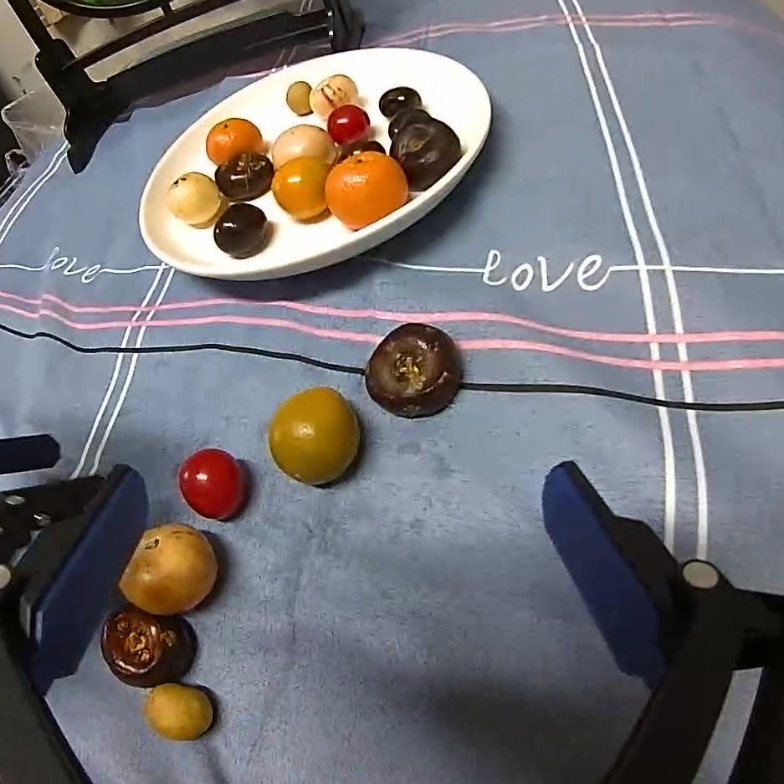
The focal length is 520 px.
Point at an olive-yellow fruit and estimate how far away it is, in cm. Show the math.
Position in the image: (314, 436)
Opposite edges: (281, 470), (349, 403)
Size in pixels = √((349 − 281)² + (470 − 403)²) = 95 px
Real size ≈ 4.0 cm
Distance from the camera = focal length × real size ÷ size in pixels = 520 × 4.0 ÷ 95 = 21.9 cm
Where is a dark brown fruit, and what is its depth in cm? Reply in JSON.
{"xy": [148, 643], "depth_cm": 18.0}
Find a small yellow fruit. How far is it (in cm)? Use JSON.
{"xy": [180, 710], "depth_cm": 15.7}
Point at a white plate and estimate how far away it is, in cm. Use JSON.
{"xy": [439, 74], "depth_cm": 34.5}
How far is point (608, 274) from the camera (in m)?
0.230
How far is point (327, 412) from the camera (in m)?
0.210
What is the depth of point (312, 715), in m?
0.159
